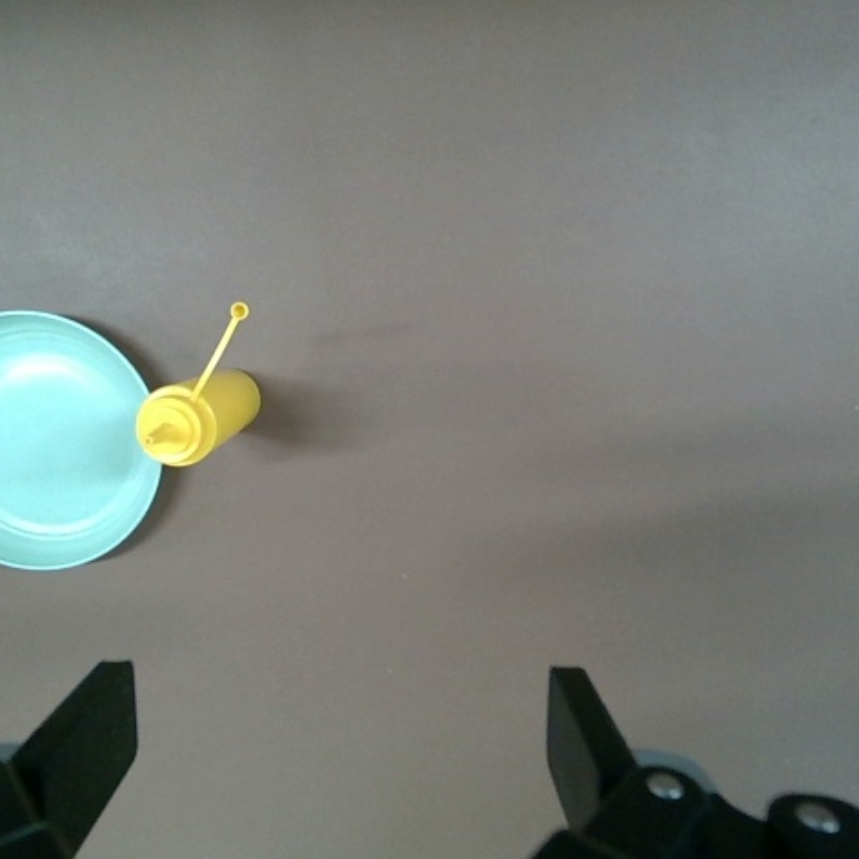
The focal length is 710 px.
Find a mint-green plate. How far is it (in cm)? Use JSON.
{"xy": [28, 463], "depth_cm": 55.0}
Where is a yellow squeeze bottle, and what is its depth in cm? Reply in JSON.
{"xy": [190, 417], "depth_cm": 39.8}
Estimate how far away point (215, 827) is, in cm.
60.6
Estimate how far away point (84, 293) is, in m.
0.54
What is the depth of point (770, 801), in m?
0.60
